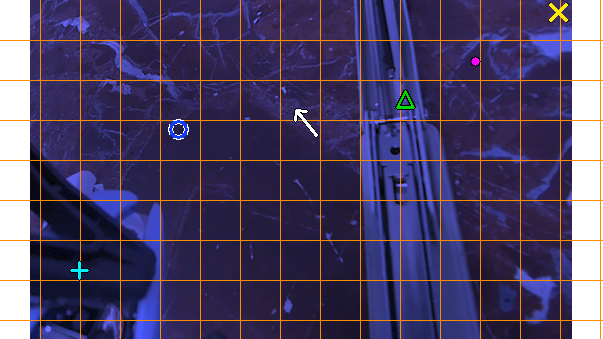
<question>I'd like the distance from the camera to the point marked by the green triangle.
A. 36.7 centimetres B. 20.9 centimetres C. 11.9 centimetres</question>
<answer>B.</answer>
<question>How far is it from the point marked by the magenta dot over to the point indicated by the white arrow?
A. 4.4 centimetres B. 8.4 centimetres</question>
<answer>B.</answer>
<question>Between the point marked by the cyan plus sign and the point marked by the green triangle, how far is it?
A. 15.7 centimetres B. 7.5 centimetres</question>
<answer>A.</answer>
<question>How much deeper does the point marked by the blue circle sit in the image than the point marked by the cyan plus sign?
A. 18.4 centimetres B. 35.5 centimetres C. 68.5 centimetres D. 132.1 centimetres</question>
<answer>A.</answer>
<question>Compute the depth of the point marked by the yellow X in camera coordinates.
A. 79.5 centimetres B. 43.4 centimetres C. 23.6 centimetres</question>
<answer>C.</answer>
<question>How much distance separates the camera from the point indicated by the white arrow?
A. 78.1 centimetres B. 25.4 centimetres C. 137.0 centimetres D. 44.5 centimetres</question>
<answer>B.</answer>
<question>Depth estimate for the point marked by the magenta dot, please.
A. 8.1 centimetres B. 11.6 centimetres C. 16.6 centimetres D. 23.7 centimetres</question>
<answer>D.</answer>
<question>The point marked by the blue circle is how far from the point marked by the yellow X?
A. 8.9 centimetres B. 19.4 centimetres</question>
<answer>B.</answer>
